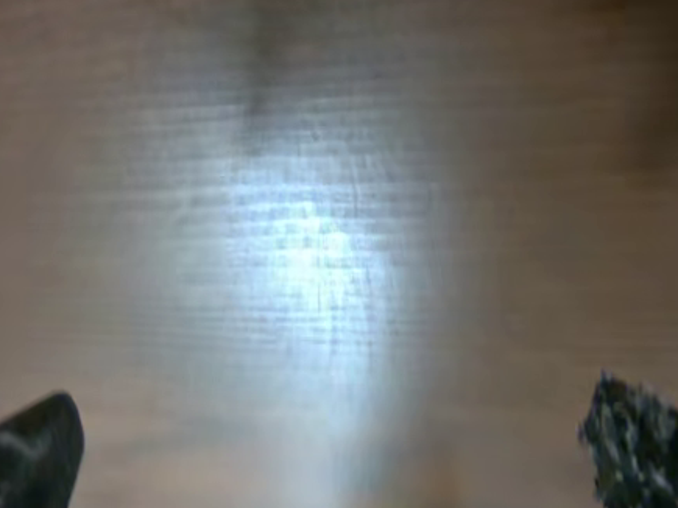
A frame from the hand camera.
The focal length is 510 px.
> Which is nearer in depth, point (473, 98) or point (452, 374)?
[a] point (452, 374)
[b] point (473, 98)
[b]
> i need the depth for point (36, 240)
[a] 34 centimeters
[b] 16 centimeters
[b]
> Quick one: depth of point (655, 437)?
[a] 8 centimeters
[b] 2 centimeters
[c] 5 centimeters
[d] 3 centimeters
[a]
